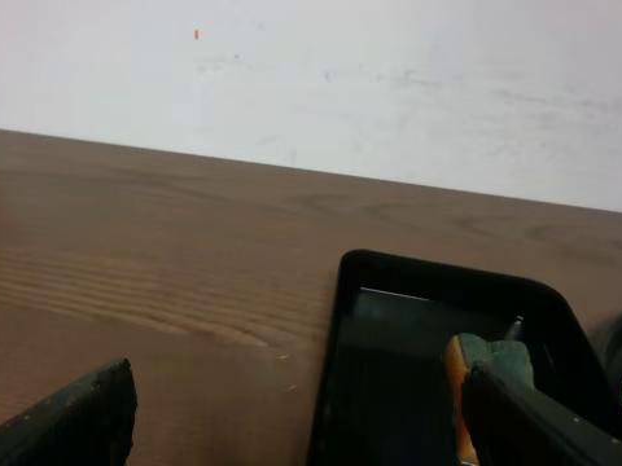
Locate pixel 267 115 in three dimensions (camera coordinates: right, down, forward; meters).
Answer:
(-0.060, -0.161, 0.579)

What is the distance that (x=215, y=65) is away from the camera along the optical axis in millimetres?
550

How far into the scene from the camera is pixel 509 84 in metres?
0.539

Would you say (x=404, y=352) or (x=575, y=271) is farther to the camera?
(x=575, y=271)

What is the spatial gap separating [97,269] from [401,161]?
1.360 feet

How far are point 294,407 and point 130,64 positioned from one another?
499 millimetres

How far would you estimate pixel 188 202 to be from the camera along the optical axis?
1.614 ft

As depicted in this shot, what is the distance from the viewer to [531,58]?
524 millimetres

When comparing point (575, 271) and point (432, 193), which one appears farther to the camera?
point (432, 193)

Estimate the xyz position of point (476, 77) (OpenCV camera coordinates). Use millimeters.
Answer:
(209, -198, 537)

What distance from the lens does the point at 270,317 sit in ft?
1.134

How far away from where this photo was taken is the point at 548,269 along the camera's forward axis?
0.461m

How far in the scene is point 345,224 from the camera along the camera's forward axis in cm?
49.4

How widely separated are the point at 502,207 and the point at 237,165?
14.74 inches

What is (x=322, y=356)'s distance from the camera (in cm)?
31.7

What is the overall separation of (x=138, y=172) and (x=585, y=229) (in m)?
0.591

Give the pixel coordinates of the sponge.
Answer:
(468, 356)
